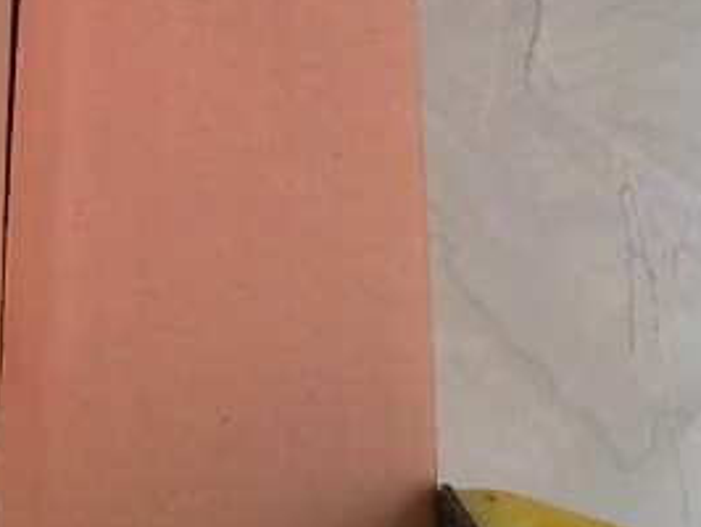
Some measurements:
[request] I want to know how far point (617, 169) is from point (697, 451). In millimetres, please.
[reply] 53
[request] Point (617, 169) or point (238, 370), which one's closer?
[reply] point (238, 370)
[request] How far off is point (697, 451) from whoever took this picture? In millimetres, please.
[reply] 200
[request] How far into the scene is point (233, 117), counting from the camera? In millimetres, please.
[reply] 92
